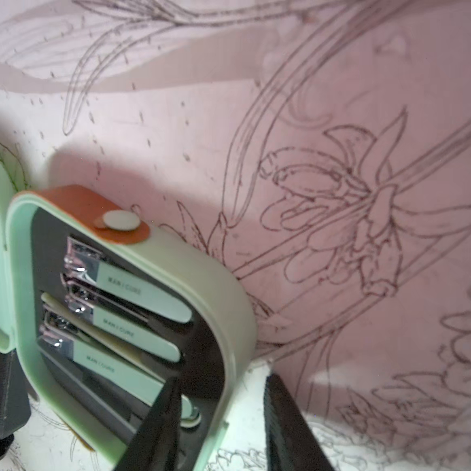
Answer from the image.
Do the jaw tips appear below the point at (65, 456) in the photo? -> No.
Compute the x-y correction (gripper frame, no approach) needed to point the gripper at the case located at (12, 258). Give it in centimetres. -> Aligning the claw with the case located at (12, 258) in the gripper's own frame takes 9.1 centimetres left and 2.8 centimetres up.
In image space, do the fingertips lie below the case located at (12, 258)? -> Yes.
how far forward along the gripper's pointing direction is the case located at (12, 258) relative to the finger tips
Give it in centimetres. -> In the gripper's forward direction, the gap from the tips to the case located at (12, 258) measures 3.6 centimetres.
